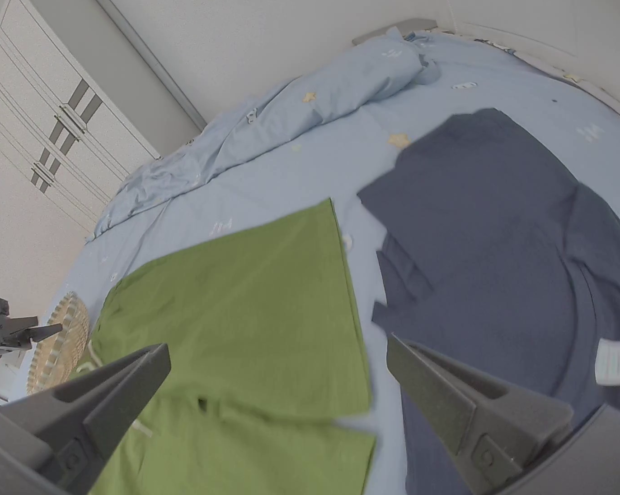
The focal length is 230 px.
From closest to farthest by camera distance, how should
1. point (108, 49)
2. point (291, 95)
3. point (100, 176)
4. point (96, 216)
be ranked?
point (291, 95) → point (108, 49) → point (100, 176) → point (96, 216)

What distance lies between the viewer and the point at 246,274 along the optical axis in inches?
11.51

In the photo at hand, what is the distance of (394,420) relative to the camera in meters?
0.152

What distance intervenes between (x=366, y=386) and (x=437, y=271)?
4.47 inches

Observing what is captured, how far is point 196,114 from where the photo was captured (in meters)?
1.374

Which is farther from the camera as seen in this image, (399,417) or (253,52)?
(253,52)

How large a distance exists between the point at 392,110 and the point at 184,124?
4.883 ft

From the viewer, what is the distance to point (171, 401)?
0.214 m

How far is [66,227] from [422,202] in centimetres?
294.8

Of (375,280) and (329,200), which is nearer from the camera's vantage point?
(375,280)

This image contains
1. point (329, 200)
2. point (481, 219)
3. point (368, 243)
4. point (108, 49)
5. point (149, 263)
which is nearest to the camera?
point (481, 219)

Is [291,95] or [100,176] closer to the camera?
[291,95]

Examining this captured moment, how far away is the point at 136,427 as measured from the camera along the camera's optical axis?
0.198 meters

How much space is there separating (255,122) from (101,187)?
1.563 metres

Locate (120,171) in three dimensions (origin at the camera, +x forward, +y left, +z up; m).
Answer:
(1.171, 1.231, 0.490)

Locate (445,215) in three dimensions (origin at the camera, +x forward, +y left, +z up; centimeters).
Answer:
(22.5, -14.0, 3.1)

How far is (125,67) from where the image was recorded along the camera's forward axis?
0.873 meters

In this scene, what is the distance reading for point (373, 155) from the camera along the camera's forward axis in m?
0.345

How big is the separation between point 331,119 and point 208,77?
4.177ft

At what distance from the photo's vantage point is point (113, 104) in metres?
0.822

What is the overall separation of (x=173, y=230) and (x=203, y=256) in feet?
0.638

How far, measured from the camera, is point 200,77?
1176mm

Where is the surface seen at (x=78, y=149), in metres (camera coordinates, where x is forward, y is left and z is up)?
(0.988, 1.497, 0.631)
